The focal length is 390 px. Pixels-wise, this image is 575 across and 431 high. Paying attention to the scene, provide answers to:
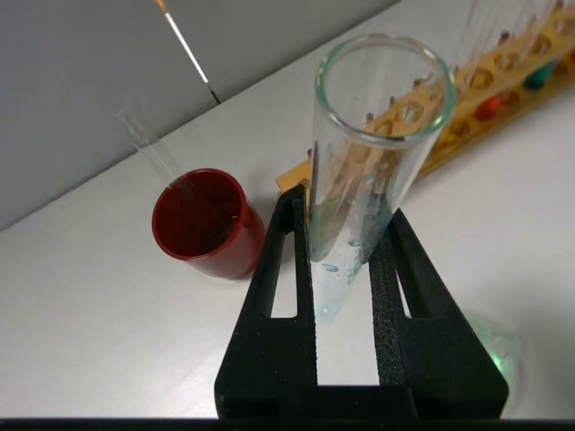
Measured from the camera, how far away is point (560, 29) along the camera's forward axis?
0.32m

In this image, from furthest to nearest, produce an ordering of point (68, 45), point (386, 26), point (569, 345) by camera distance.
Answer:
point (386, 26) > point (68, 45) > point (569, 345)

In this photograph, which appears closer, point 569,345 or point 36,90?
point 569,345

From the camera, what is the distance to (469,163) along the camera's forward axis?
37.9 centimetres

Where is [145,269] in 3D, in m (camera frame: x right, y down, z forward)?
(-0.149, 0.057, 0.413)

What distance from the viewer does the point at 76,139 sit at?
0.43 m

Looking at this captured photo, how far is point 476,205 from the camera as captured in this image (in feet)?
1.19

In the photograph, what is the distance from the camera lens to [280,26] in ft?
1.42

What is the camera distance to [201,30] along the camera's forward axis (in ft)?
1.29

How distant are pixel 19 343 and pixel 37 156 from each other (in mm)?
199

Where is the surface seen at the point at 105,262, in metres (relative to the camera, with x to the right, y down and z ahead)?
(-0.198, 0.051, 0.428)

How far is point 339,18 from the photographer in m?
0.46

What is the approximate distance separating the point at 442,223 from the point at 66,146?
0.40 metres

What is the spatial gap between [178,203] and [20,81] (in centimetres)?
18.1

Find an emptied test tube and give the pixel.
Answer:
(368,167)

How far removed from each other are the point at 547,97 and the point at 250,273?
35.2 centimetres

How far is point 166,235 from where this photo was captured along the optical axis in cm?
33.4

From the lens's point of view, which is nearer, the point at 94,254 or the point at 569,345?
the point at 569,345
